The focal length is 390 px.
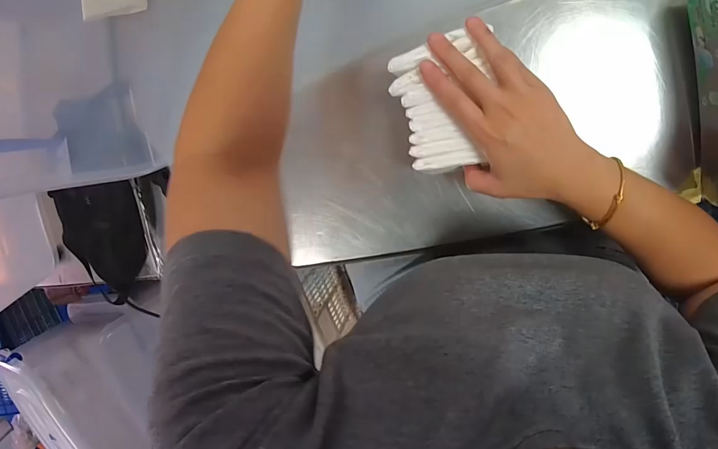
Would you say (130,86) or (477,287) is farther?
(130,86)

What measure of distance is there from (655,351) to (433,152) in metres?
0.238

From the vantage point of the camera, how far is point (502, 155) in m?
0.286

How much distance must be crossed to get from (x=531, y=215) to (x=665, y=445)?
0.298 meters

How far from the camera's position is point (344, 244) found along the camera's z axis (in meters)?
0.459

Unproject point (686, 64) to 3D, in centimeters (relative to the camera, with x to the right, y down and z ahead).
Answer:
(37.7, -18.5, 30.2)

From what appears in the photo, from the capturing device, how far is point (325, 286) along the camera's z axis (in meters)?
1.001

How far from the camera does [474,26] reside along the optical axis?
279 mm

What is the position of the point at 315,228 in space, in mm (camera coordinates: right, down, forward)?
(-53, 5, 468)

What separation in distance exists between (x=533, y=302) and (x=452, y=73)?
0.188 meters

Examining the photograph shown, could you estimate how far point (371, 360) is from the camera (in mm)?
207

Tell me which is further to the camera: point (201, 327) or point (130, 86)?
point (130, 86)

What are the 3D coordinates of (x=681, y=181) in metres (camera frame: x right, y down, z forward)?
(0.369, -0.045, 0.331)

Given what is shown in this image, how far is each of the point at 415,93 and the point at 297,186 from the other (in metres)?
0.204

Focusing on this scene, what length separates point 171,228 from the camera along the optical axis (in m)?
0.241

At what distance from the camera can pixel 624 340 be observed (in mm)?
186

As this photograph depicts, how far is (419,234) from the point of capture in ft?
1.414

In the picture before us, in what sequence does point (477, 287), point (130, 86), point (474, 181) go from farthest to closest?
point (130, 86) > point (474, 181) > point (477, 287)

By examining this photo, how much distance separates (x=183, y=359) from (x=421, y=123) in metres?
0.258

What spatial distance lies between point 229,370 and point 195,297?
45 millimetres

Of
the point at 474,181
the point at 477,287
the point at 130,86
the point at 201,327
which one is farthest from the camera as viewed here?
the point at 130,86

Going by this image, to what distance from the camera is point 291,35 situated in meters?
0.279
